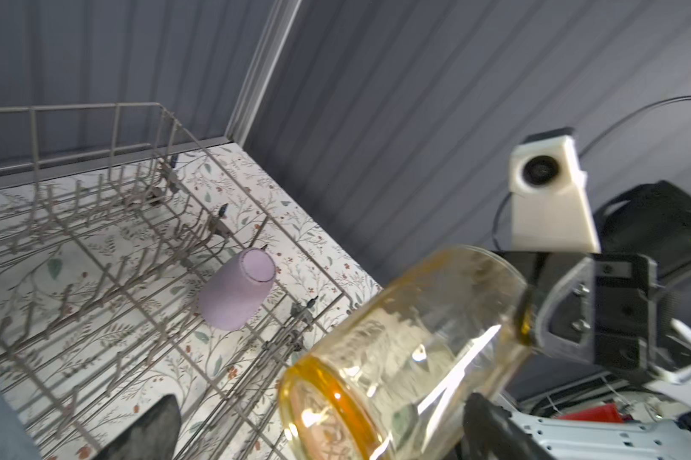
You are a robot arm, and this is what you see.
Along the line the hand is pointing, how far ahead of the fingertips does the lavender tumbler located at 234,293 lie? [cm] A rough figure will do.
22
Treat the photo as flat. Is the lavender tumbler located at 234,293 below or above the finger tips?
above
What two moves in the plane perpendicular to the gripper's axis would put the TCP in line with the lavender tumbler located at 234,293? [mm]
left: 105, then down: 117
